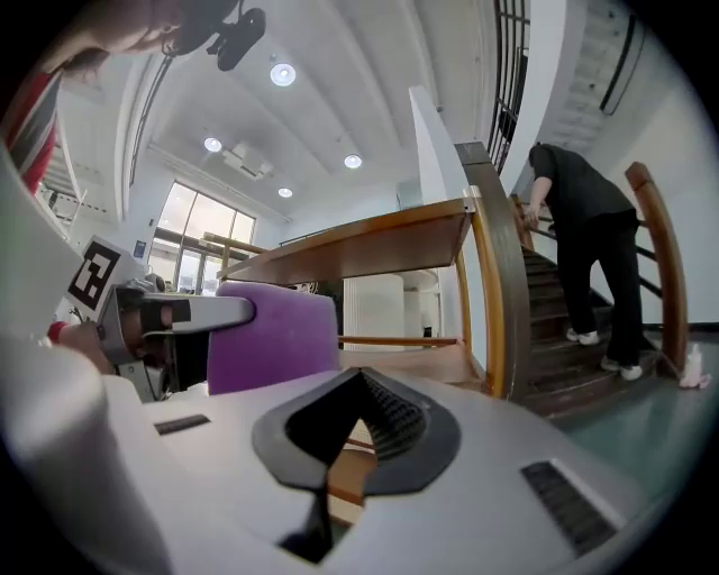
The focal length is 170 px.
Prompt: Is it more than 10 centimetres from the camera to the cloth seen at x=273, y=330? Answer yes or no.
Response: yes

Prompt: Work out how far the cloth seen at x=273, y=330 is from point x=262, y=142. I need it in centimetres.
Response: 626.5 centimetres

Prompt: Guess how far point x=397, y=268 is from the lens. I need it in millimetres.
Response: 443 millimetres

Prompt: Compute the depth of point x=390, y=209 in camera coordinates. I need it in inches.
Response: 192.5 inches

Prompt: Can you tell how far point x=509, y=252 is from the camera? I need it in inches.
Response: 18.0 inches

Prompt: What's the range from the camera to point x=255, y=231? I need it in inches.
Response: 213.9 inches

